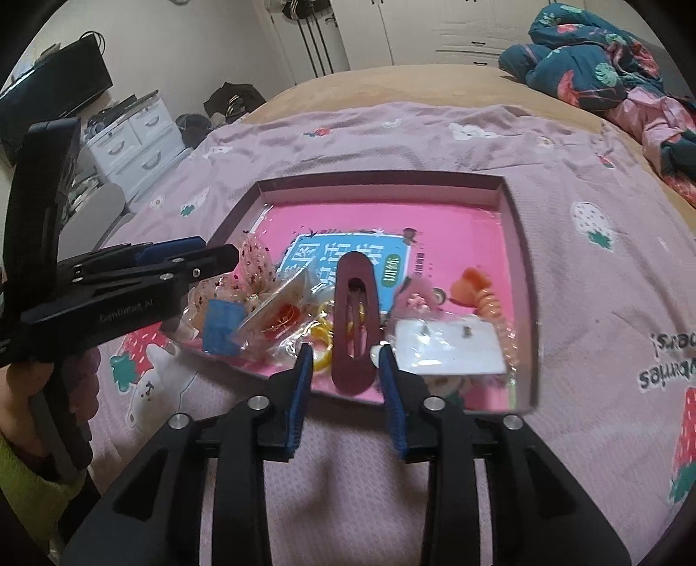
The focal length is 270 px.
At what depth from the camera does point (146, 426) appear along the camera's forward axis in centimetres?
17.6

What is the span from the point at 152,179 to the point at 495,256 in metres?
1.54

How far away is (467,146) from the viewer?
0.32 m

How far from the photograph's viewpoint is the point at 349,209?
0.30 m

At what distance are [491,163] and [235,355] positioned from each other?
1.209ft

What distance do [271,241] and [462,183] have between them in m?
0.22

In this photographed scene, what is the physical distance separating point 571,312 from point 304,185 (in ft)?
1.03

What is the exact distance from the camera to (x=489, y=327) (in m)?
0.15

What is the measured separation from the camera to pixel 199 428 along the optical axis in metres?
0.06

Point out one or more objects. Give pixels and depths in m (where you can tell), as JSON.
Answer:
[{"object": "dark red hair clip", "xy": [354, 314], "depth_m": 0.193}, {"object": "orange coil tie", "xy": [483, 291]}, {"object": "sheer dotted bow", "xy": [256, 266], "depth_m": 0.231}, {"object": "blue block", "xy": [222, 325], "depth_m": 0.194}, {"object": "shallow box", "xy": [519, 243], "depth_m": 0.188}, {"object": "white earring card", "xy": [448, 346], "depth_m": 0.143}]

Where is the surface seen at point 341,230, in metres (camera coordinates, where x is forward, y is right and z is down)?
(0.276, -0.004, -0.058)

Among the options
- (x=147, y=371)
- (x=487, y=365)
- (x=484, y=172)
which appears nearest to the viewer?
(x=487, y=365)

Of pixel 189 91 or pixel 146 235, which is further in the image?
pixel 189 91

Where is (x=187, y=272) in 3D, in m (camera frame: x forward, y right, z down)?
(0.130, -0.087, -0.008)

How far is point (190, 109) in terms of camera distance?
59.20 inches

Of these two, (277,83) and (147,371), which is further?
(277,83)

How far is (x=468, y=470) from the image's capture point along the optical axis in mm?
48

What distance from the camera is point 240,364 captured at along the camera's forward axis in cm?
19.8
